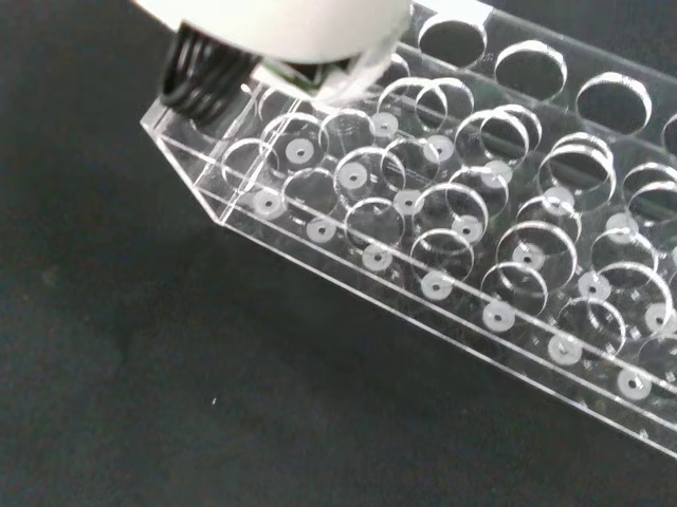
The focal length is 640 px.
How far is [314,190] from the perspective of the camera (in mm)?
248

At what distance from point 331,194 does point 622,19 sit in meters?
0.14

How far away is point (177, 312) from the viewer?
0.24m

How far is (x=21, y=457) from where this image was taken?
230mm

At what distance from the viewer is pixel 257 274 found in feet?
0.80

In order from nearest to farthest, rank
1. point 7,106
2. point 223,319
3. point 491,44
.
1. point 491,44
2. point 223,319
3. point 7,106

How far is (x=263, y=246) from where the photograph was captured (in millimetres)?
245

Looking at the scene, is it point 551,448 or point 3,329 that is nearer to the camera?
point 551,448

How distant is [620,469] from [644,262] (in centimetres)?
7.1

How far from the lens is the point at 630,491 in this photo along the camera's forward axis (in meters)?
0.21

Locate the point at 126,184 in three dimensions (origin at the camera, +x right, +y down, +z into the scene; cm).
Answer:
(-8.6, -2.8, 25.9)

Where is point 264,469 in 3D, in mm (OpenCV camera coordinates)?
(-26, 73, 220)

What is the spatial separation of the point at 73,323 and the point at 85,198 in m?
0.05

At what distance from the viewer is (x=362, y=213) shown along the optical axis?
0.24 meters

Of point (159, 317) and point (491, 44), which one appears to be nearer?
point (491, 44)

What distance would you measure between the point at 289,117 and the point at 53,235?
0.10 m

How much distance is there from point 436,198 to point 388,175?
2.0 cm

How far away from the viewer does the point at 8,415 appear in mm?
235

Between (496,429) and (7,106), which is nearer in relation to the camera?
(496,429)

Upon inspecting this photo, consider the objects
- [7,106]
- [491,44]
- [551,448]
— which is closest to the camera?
[491,44]

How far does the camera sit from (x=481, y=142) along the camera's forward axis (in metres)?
0.25

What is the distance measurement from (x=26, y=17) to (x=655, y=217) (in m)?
0.28

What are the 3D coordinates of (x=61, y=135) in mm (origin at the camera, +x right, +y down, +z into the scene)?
(-116, -49, 269)
